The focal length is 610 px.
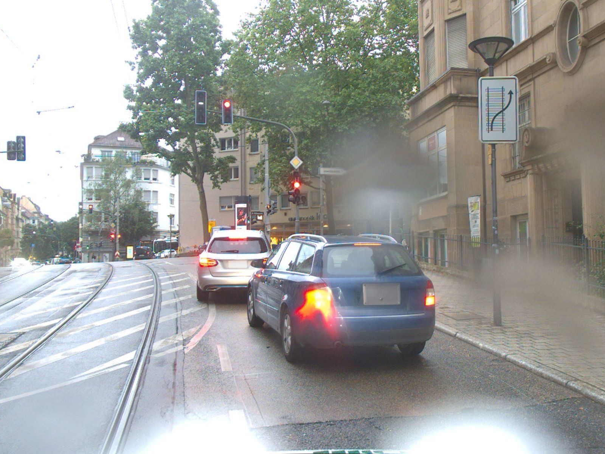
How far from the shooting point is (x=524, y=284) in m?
15.3

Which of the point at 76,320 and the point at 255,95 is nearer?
the point at 76,320

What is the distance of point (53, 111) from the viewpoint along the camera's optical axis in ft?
69.1

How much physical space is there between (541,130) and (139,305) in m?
10.5

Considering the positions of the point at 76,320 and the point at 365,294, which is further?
the point at 76,320

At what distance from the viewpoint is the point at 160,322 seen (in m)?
10.1

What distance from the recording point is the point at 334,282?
6.59 metres

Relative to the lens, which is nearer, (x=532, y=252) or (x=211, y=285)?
(x=211, y=285)

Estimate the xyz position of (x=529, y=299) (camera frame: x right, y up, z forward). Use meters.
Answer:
(4.54, -1.39, 12.01)

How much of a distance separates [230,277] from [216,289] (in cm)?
39

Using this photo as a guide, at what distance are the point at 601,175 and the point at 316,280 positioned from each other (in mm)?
9191

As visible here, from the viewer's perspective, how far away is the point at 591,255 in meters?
12.2

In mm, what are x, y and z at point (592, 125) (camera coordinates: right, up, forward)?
(6401, 2147, 13197)

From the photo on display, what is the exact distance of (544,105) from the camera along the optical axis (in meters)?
15.9

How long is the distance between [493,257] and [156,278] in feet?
33.9

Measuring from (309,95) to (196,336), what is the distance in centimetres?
3711

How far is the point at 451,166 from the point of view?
765 inches

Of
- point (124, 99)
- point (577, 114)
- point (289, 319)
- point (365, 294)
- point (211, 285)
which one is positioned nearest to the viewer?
point (365, 294)

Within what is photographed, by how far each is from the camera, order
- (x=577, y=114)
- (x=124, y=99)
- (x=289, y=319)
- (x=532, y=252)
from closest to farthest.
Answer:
1. (x=289, y=319)
2. (x=577, y=114)
3. (x=532, y=252)
4. (x=124, y=99)

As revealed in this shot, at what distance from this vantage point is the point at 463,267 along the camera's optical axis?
17.1m

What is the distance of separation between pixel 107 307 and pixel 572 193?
1141cm

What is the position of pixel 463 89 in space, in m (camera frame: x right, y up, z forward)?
(5.14, 4.18, 19.21)

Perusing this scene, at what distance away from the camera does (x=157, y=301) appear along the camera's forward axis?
13.1 meters
